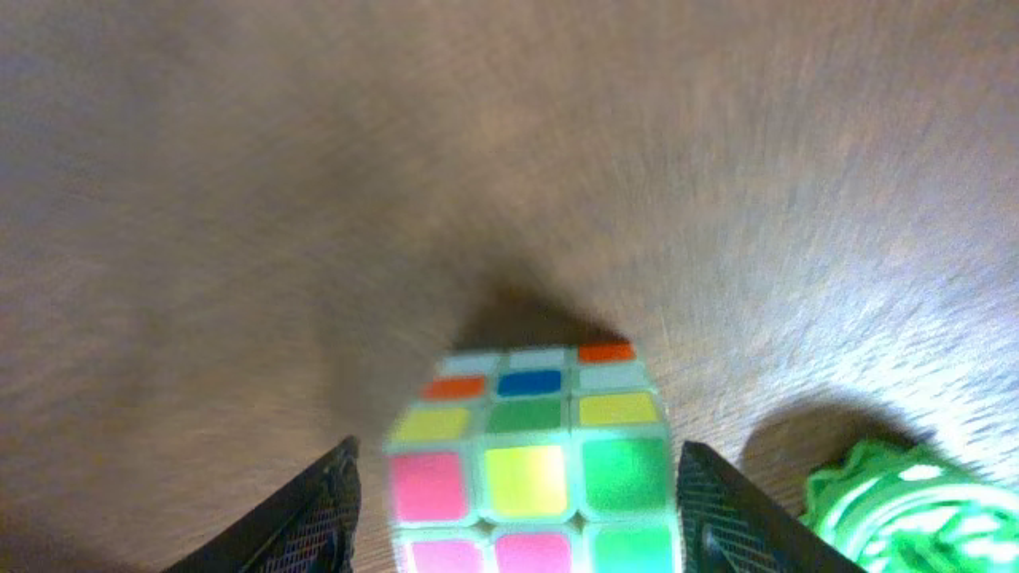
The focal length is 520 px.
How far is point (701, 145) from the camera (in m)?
0.137
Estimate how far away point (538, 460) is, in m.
0.094
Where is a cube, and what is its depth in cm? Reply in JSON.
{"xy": [430, 448], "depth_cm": 9.8}
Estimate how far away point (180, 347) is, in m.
0.167
